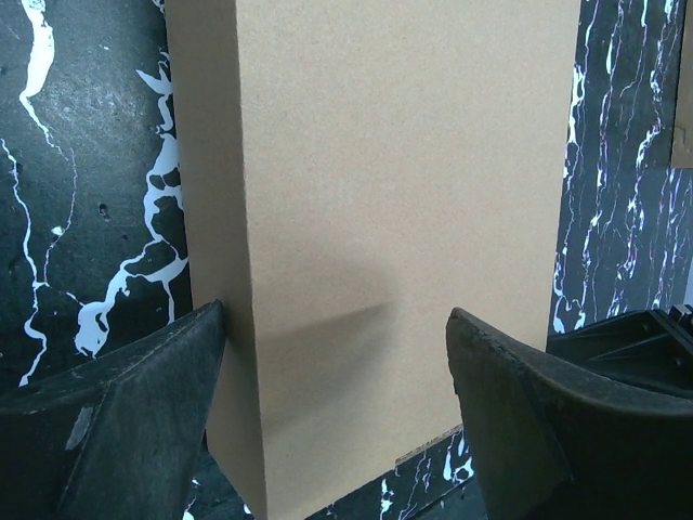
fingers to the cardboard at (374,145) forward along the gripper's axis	4.0 centimeters
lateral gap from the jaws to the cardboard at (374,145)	1.3 centimeters right
